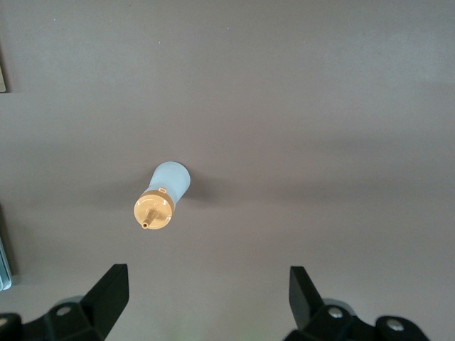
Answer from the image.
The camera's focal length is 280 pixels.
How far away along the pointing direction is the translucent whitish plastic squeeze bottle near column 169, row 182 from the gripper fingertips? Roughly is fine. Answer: 11 inches forward.
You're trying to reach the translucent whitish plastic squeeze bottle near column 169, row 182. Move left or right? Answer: I'd say left.
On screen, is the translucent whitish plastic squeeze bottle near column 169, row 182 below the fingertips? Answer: No.
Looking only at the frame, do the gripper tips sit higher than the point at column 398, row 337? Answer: Yes.
